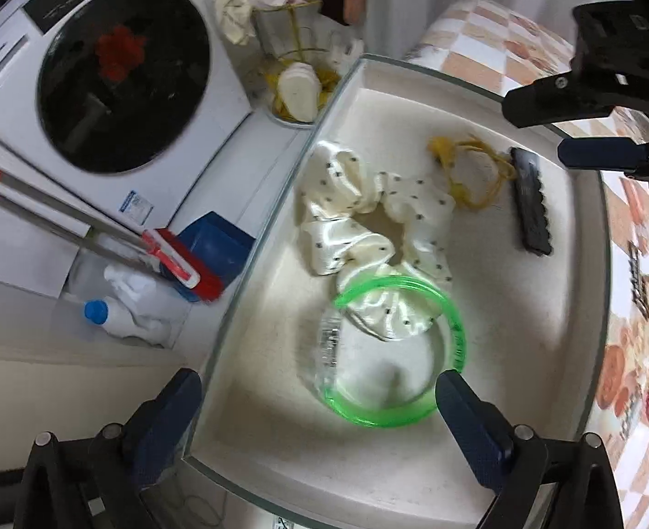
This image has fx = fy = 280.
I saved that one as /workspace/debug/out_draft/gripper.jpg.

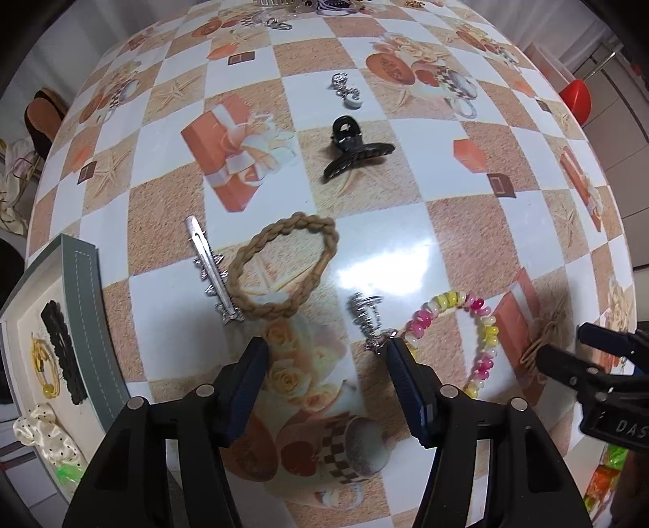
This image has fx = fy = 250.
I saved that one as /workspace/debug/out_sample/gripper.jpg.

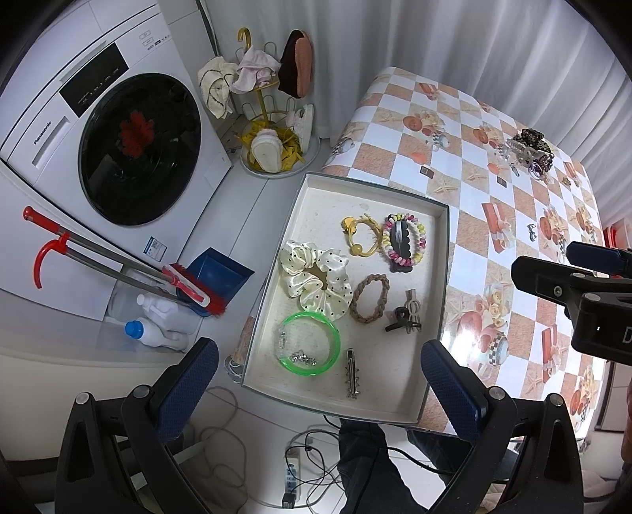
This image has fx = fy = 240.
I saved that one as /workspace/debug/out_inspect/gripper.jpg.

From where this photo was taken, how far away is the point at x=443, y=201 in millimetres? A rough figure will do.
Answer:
Close to 346 mm.
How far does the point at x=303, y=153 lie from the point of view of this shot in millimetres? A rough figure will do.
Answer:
1033 mm from the camera.
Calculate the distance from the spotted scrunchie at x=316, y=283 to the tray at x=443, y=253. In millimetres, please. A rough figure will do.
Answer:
Close to 172 mm.
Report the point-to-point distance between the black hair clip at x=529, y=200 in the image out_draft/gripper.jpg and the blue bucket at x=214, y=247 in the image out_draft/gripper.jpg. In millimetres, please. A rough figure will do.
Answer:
approx 784 mm
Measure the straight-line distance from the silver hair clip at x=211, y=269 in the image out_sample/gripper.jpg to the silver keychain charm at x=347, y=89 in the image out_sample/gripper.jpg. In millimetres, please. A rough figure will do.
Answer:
Roughly 158 mm in a straight line.
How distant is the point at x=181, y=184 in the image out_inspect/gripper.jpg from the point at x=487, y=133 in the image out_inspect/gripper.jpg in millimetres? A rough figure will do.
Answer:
Just about 969 mm.
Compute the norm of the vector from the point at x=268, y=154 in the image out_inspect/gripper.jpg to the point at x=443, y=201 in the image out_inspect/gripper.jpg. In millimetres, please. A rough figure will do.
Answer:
About 751 mm.
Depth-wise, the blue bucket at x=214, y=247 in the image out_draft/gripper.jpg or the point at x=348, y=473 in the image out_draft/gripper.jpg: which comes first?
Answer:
That would be the point at x=348, y=473 in the image out_draft/gripper.jpg.
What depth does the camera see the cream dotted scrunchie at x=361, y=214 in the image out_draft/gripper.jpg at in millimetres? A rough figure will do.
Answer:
The camera is 148 mm from the cream dotted scrunchie at x=361, y=214 in the image out_draft/gripper.jpg.
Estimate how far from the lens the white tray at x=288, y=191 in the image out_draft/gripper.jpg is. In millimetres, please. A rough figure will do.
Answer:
About 145 mm.
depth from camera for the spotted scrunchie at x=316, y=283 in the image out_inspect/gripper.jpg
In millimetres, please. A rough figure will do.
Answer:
Around 284 mm.
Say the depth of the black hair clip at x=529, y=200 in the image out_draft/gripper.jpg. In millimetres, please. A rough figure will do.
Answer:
It's about 156 mm away.
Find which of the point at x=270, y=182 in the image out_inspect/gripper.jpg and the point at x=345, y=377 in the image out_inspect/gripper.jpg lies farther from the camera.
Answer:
The point at x=270, y=182 in the image out_inspect/gripper.jpg lies farther out.
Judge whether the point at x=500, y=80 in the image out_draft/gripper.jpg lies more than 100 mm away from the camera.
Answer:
yes
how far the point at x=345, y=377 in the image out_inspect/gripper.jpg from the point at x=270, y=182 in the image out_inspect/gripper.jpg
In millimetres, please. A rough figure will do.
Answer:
That's roughly 971 mm.
